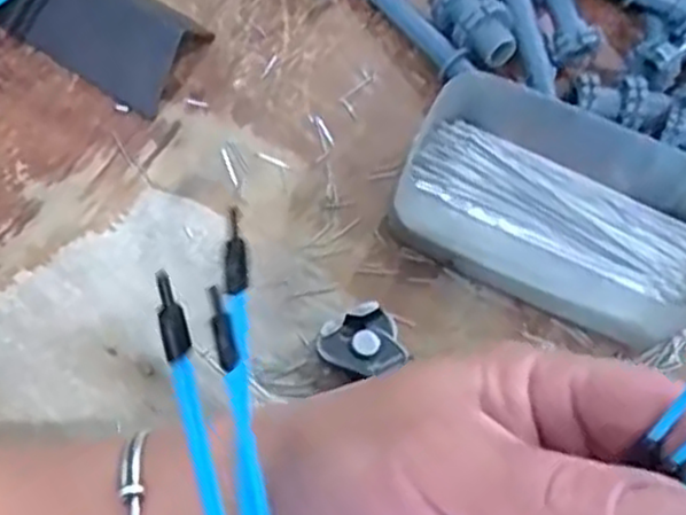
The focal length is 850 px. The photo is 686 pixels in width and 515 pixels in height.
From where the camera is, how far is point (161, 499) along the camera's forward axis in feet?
0.710

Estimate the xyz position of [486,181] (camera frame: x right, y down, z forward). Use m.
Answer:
(0.055, -0.028, 0.350)

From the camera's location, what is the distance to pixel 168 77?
358 millimetres

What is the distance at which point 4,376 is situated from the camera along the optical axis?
0.973ft

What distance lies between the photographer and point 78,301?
0.314 m

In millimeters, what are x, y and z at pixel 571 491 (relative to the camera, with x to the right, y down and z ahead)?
(46, 48, 176)

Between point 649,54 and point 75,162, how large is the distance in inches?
9.40

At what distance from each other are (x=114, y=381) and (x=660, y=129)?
235mm

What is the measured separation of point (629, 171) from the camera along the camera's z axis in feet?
1.195

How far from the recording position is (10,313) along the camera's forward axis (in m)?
0.308

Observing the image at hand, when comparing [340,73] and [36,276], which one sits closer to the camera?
[36,276]

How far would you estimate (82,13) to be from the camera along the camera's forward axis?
1.188 ft

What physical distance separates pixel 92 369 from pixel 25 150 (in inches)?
3.85

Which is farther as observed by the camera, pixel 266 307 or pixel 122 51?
pixel 122 51

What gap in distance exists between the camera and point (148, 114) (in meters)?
0.355

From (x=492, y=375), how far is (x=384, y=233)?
0.471 ft

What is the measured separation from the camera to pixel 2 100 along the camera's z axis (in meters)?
0.351

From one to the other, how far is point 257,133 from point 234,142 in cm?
1.1

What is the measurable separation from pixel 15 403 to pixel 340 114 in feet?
0.577

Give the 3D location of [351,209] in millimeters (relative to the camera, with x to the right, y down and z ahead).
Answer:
(2, -18, 347)
